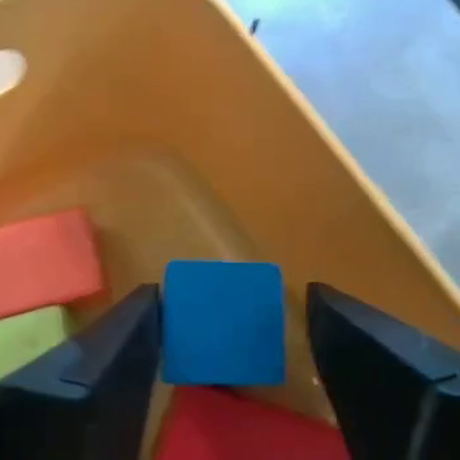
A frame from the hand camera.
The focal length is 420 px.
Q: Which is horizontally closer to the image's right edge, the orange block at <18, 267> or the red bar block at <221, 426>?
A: the red bar block
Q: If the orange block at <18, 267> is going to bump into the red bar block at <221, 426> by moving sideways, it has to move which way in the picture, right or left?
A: right
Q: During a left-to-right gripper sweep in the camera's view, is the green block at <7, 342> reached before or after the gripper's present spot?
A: before
